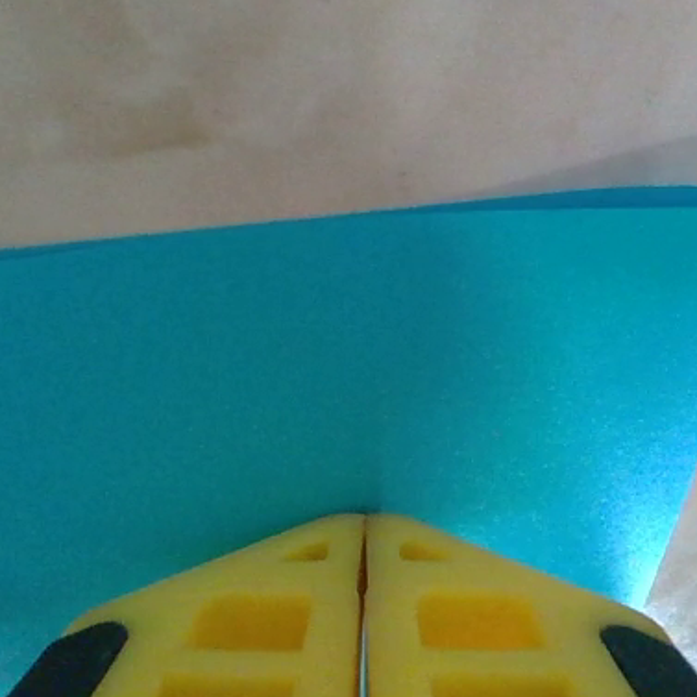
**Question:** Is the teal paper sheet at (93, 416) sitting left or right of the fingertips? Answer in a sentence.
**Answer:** The side of the gripper that the teal paper sheet is on is the left.

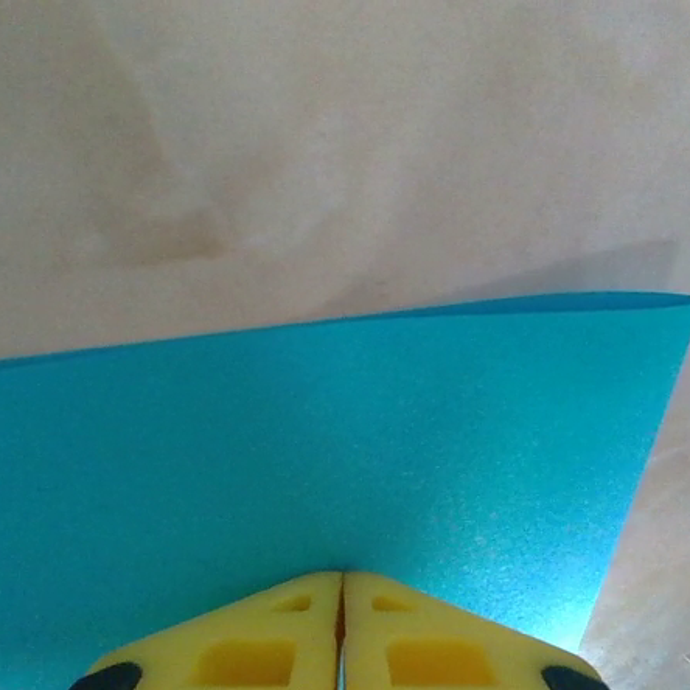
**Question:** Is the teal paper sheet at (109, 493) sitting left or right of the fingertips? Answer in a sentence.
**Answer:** The side of the gripper that the teal paper sheet is on is the left.

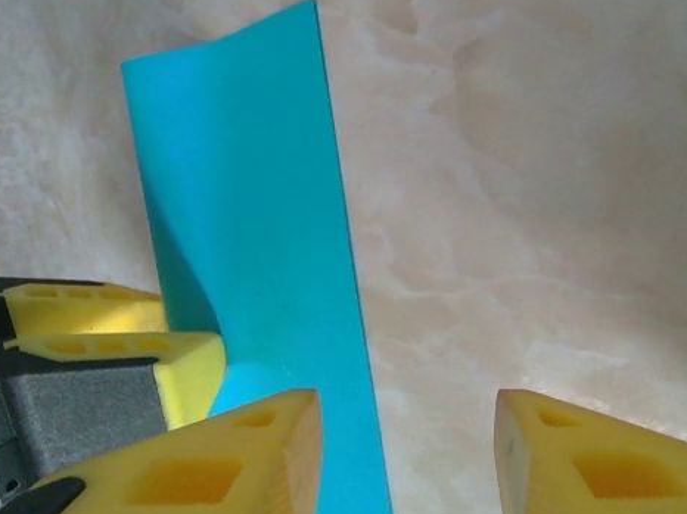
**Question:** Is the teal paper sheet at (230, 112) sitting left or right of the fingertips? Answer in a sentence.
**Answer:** The side of the gripper that the teal paper sheet is on is the left.

